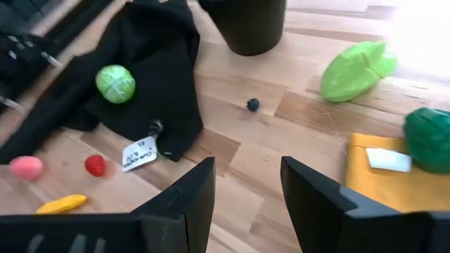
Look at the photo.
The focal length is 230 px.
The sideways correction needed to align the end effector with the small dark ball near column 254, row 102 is 0.7 inches right.
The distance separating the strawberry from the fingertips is 9.8 inches.
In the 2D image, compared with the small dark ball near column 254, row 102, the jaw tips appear lower.
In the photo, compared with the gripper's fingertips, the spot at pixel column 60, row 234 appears lower.
